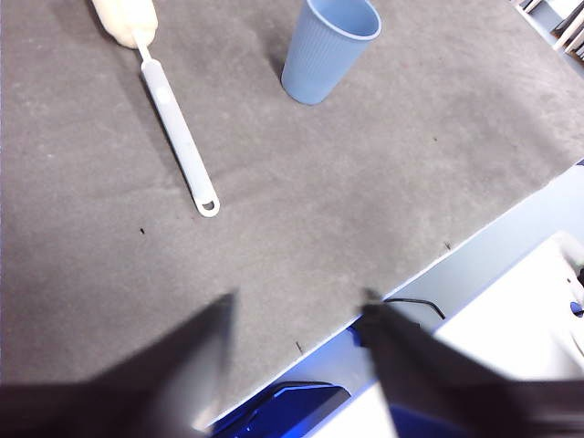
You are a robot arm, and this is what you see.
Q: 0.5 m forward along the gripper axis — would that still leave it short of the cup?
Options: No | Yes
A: No
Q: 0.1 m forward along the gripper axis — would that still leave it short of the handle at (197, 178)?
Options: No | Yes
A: Yes
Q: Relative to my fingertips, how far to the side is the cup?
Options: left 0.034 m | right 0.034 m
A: right 0.034 m
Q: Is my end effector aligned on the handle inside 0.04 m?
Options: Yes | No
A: No
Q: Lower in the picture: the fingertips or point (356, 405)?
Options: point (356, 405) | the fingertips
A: point (356, 405)
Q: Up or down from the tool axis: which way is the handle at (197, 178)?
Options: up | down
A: down
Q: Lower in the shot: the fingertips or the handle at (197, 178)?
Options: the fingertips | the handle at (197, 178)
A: the fingertips
